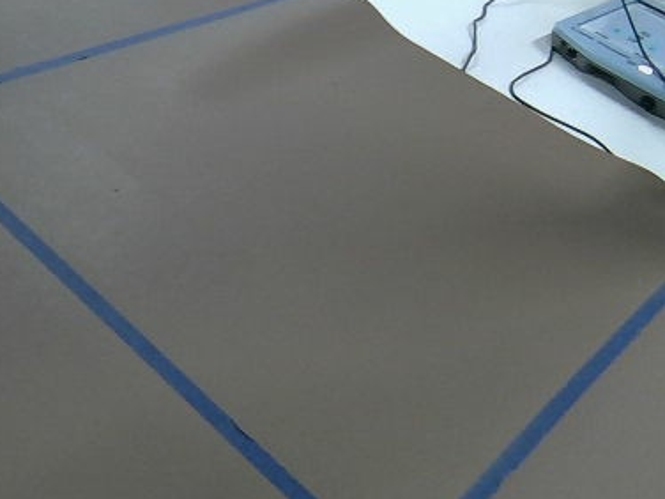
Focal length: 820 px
Q: Which is farther out, point <305, 395> or point <160, 151>? Reply in plain English.
A: Point <160, 151> is the farther one.
Q: Say which is nearer to the lens: point <179, 498> or point <326, 379>. Reply in plain English.
A: Point <179, 498> is nearer the lens.
Q: Which one is closer to the lens, point <278, 430> or point <107, 257>, in this image? Reply in plain English.
A: That's point <278, 430>.
Q: i need the depth for point <195, 253>
Round it. Reply in plain English.
A: Somewhere near 0.45 meters.
